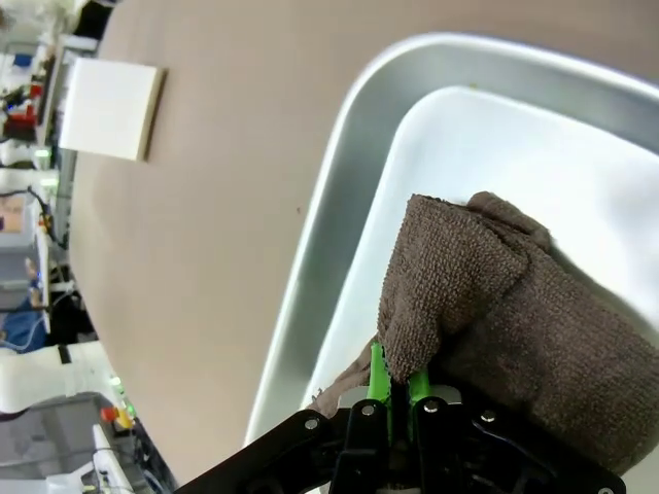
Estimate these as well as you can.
Looking at this photo, is the spot at (531,341) or the spot at (379,143) farther from where the picture was taken? -> The spot at (379,143)
Which is farther from the spot the photo was taken from, the spot at (191,402) or the spot at (227,412)? -> The spot at (191,402)
Has the spot at (571,77) got more than 0.05 meters of space between it and the camera? -> Yes
distance camera the spot at (409,395)
(in m) -> Approximately 0.108 meters
depth of the spot at (104,228)
(in m) -> Approximately 0.494 meters
What is the distance between the spot at (531,341) and the spot at (379,143), measured point to point, in m? -> Approximately 0.107 meters
